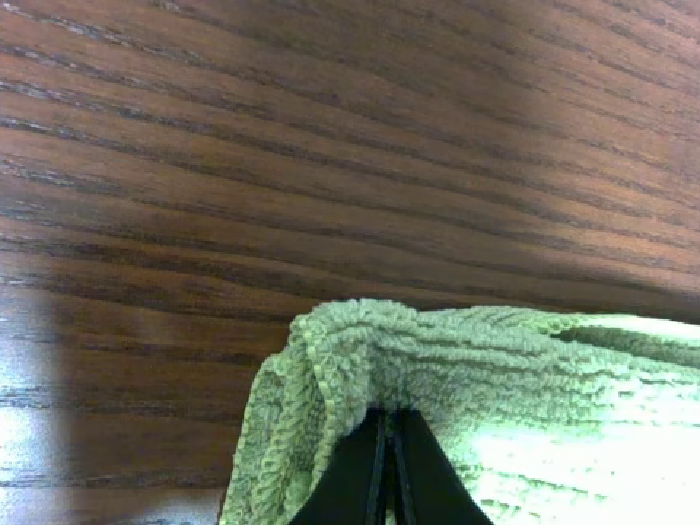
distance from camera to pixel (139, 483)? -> 8.5cm
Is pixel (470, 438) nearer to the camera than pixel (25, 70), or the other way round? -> Pixel (25, 70)
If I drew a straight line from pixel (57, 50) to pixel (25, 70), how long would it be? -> 0.5cm
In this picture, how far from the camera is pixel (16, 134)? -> 7.1cm
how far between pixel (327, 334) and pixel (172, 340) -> 2.6cm
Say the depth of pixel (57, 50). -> 7.1cm
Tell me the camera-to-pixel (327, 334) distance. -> 8.6cm
